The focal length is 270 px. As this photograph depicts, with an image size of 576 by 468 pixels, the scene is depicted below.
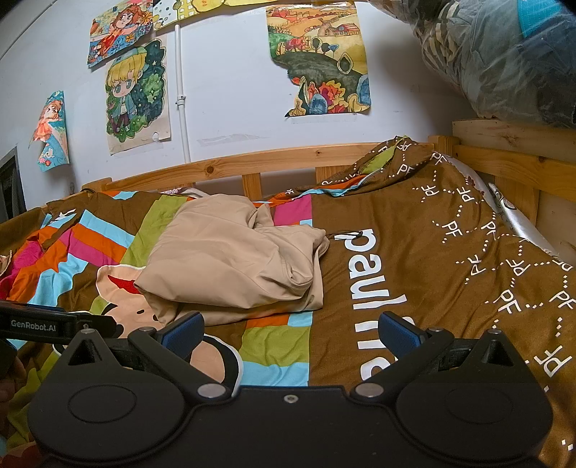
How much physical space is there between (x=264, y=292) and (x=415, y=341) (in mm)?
242

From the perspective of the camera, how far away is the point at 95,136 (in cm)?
69.4

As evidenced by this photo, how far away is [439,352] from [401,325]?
0.039 m

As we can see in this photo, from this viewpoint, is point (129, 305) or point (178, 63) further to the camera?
point (178, 63)

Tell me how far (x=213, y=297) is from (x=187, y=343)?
0.218m

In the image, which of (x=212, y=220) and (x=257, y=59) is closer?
(x=212, y=220)

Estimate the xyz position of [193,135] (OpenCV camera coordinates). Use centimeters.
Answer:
(-28.4, -32.9, 69.8)

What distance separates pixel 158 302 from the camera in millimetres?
343

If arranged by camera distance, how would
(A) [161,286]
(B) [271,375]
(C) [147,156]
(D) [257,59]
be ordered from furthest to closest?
(C) [147,156]
(D) [257,59]
(A) [161,286]
(B) [271,375]

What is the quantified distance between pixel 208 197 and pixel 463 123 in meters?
0.644

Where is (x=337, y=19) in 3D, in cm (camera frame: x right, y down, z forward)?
(12.8, -63.9, 54.1)

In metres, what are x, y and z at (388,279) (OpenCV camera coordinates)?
(0.140, 0.045, 0.371)

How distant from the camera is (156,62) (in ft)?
1.990

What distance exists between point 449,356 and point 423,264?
12.06 inches

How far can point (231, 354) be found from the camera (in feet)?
0.940

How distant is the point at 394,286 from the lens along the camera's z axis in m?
0.353

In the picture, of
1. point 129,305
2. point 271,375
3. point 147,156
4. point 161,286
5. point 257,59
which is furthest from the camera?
point 147,156

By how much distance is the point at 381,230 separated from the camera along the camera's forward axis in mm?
448

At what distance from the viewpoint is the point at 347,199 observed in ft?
1.823

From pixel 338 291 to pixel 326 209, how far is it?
0.753ft

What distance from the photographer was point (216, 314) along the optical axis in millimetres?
345

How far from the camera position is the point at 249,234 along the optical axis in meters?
0.392

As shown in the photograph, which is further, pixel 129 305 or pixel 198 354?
pixel 129 305
